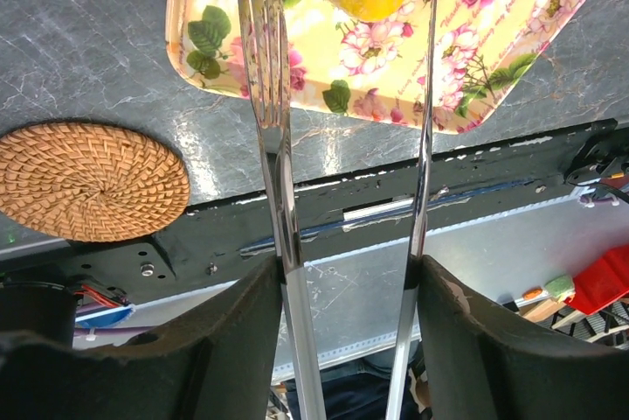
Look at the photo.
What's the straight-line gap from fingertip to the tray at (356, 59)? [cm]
12.7

